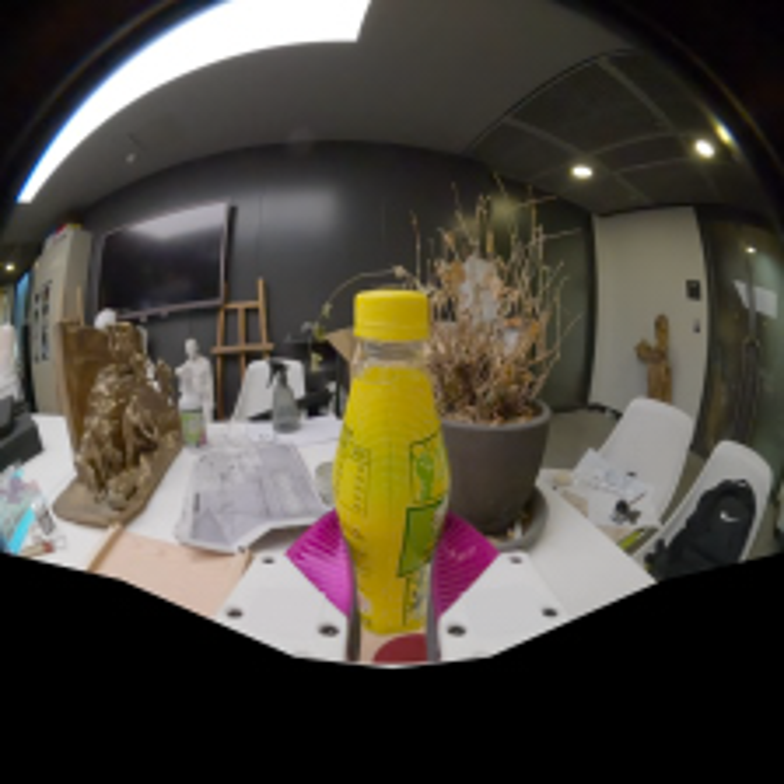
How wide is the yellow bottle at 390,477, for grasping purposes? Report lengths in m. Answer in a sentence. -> I'd say 0.040 m.
